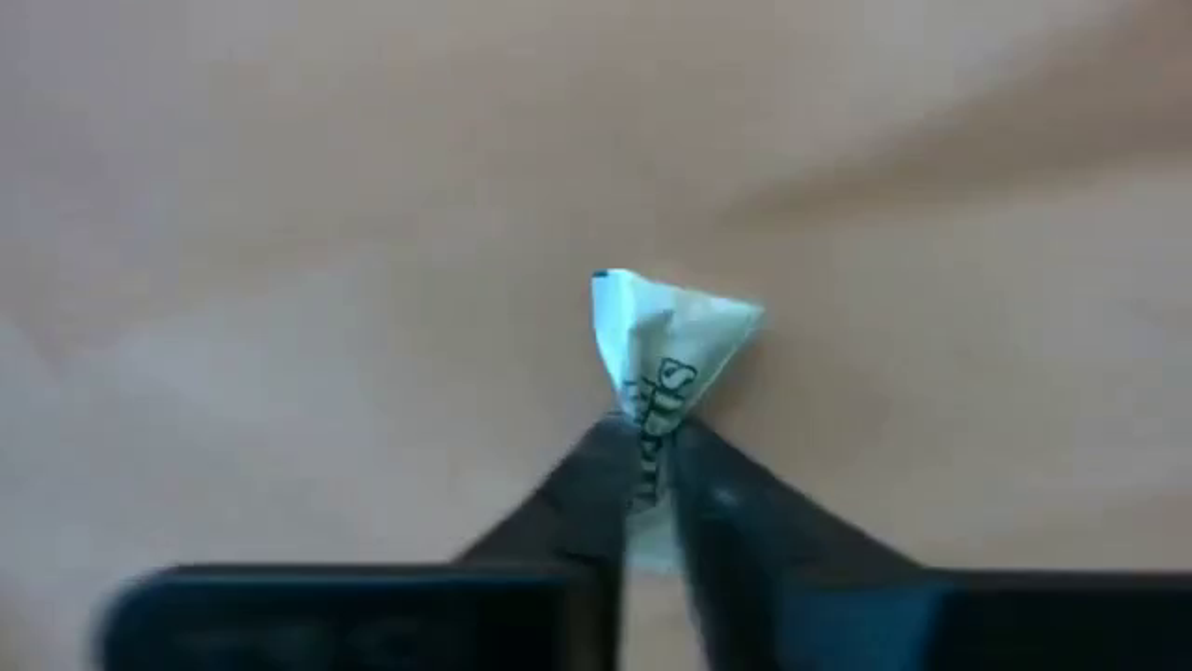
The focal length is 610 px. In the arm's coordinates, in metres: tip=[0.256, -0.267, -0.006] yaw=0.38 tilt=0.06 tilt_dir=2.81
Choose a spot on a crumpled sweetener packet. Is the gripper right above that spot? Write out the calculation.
Crumpled sweetener packet: pixel (669, 353)
Where the gripper would land: (656, 445)
Gap right in the picture ≈ 0.001 m
Gap up in the picture ≈ 0.023 m
Picture right, in the arm's axes = (cos(yaw), sin(yaw)) = (cos(0.38), sin(0.38)) = (0.929, 0.371)
Picture up, in the arm's axes = (-sin(yaw), cos(yaw)) = (-0.371, 0.929)
Move = gap right × picture right + gap up × picture up = 0.001 × (0.929, 0.371) + 0.023 × (-0.371, 0.929) = (-0.008, 0.022) m
Target = tip + move = (0.256, -0.267) + (-0.008, 0.022) = (0.248, -0.245) m
Distance to move = √((-0.008)² + 0.022²) = 0.023 m
Lined up (within 0.02 m)? 0.023 ≥ 0.02, so no
